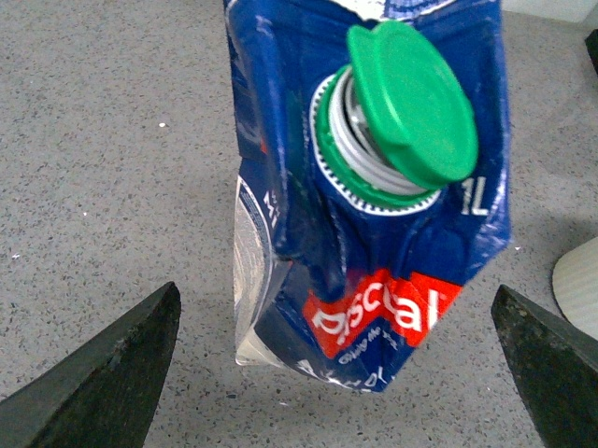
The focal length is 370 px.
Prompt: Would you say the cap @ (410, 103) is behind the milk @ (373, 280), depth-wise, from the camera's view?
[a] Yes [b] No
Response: b

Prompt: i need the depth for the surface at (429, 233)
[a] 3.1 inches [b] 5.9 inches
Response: a

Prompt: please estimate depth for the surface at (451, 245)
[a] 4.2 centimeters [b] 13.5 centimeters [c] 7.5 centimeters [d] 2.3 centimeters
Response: c

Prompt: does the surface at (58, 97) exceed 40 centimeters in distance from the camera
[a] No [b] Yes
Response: a

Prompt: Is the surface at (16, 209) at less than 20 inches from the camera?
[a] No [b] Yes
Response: b

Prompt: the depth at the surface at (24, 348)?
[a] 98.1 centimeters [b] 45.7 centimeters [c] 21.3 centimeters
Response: c

